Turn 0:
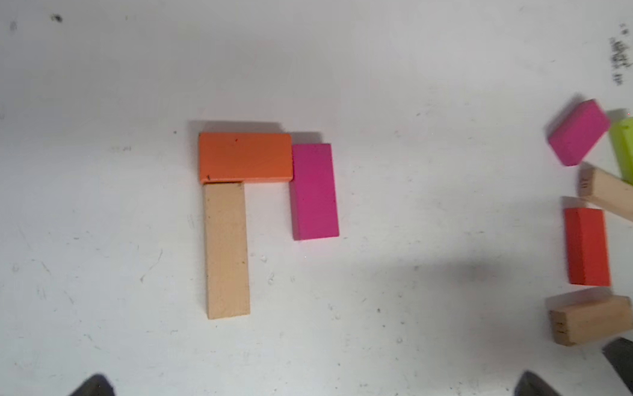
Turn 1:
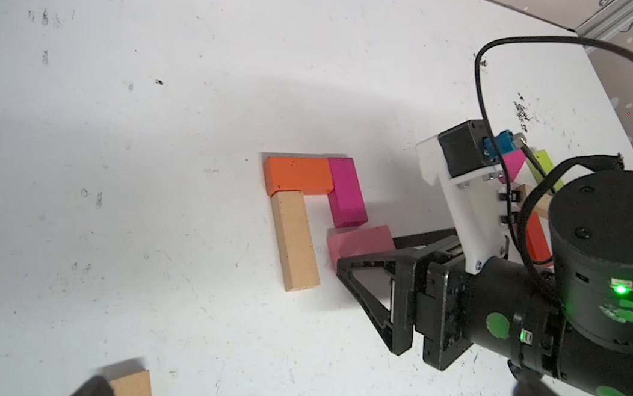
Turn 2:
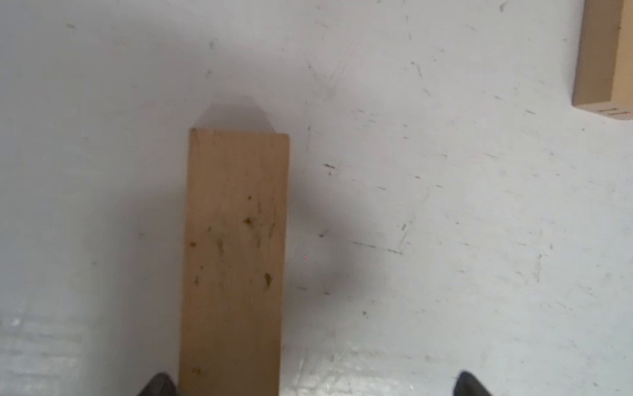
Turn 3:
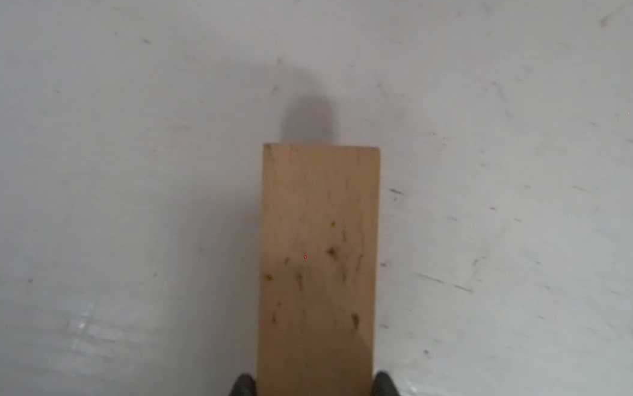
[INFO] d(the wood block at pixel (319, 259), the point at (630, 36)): 0.113 metres
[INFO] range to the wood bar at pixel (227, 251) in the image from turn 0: 0.249 metres
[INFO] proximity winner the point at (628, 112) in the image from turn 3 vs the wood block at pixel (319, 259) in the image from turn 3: the wood block at pixel (319, 259) in the image from turn 3
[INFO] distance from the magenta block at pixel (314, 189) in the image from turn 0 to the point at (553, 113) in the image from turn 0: 0.249 metres
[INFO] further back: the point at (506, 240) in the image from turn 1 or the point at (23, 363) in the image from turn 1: the point at (506, 240) in the image from turn 1
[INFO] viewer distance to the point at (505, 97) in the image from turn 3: 0.113 metres
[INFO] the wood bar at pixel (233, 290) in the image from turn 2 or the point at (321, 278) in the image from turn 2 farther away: the point at (321, 278) in the image from turn 2
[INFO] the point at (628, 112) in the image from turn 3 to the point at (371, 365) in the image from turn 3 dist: 0.103 metres
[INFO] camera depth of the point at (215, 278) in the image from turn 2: 0.097 metres
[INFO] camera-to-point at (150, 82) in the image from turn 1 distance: 0.336 metres
